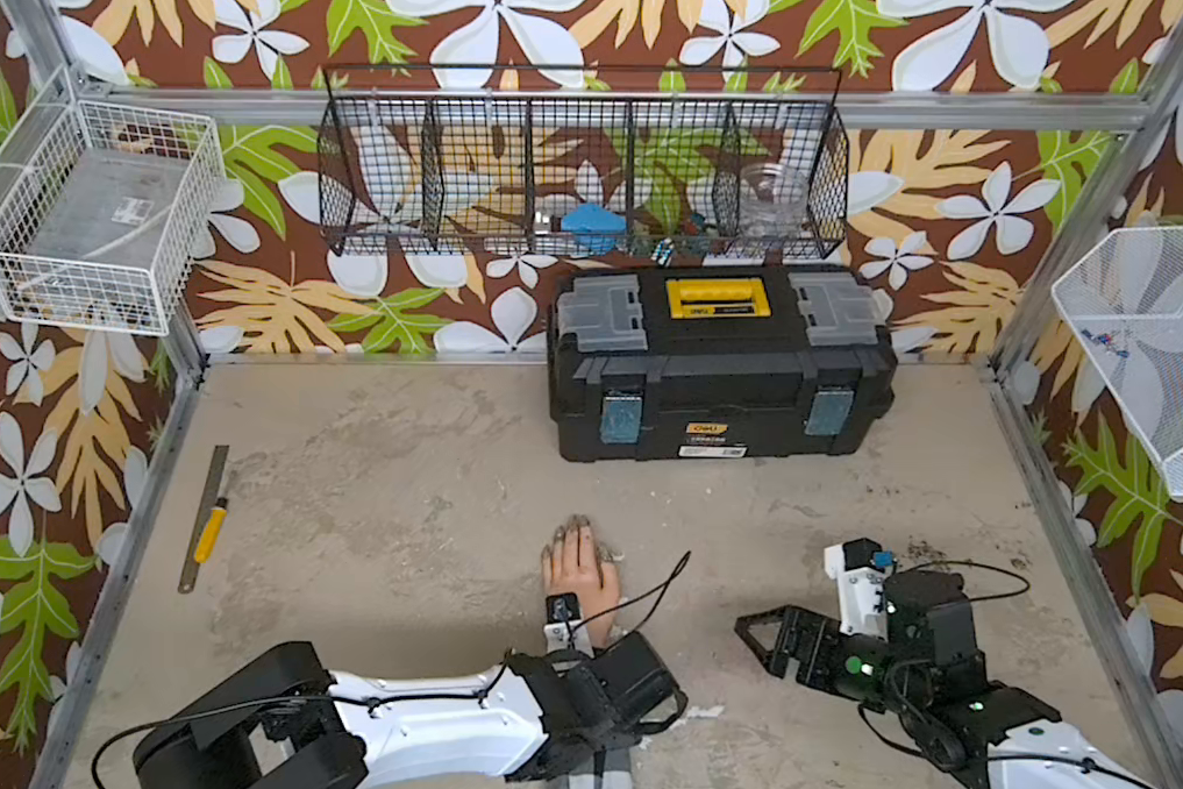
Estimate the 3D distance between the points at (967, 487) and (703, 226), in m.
0.488
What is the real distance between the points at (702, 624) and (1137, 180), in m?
0.731
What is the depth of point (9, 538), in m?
0.854
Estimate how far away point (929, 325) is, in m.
1.231
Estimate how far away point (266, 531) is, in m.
1.050
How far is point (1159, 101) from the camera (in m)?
0.934
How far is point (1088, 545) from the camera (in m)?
1.092
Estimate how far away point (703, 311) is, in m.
1.034
